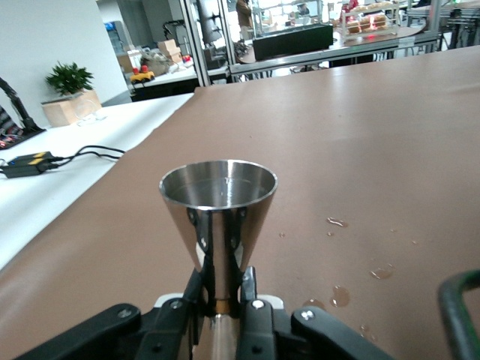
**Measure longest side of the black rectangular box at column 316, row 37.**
About 48.7 cm

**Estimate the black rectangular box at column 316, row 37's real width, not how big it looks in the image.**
About 14.2 cm

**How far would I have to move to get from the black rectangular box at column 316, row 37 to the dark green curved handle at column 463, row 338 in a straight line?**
About 187.3 cm

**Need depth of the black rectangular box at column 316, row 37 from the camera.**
About 176.8 cm

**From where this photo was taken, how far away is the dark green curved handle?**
About 21.7 cm

